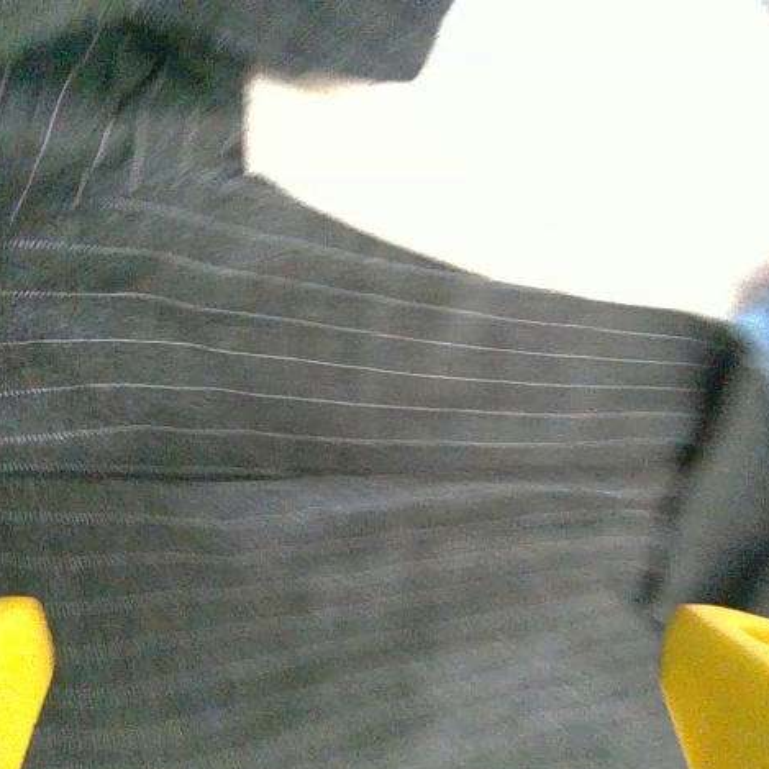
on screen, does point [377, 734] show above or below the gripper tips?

Below.

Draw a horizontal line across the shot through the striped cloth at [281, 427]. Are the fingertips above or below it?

Below.

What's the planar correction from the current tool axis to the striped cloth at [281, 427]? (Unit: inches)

Left: 0.9 in, down: 0.9 in.

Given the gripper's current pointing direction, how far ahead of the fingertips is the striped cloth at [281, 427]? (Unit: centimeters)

10.5 cm.

